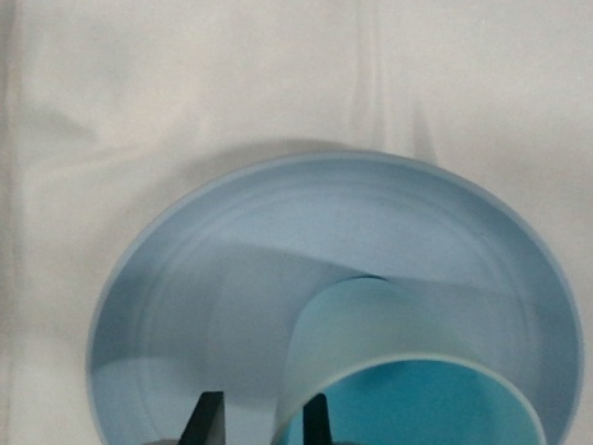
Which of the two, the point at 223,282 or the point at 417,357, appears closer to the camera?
the point at 417,357

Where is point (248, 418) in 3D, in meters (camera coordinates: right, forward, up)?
(-0.022, 0.216, -0.088)

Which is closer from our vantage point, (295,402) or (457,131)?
(295,402)

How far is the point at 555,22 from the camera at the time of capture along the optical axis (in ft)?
0.586

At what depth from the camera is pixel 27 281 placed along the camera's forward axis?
206mm

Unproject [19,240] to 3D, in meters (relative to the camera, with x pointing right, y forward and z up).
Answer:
(-0.114, 0.201, -0.007)

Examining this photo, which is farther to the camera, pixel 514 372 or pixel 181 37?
pixel 514 372

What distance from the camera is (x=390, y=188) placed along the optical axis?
186 millimetres

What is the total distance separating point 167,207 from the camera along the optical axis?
19.4cm

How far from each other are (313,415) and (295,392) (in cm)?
1.2

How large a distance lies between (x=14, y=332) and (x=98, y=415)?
56mm

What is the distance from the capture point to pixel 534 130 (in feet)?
0.619

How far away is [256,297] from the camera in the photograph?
202 millimetres

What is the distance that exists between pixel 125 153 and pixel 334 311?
0.099 metres

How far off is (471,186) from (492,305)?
0.171 ft

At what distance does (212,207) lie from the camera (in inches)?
7.48

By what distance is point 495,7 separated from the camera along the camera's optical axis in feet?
0.580

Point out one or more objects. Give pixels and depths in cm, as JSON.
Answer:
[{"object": "cup", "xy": [417, 415], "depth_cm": 18.6}, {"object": "plate", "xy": [199, 300], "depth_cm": 20.1}]
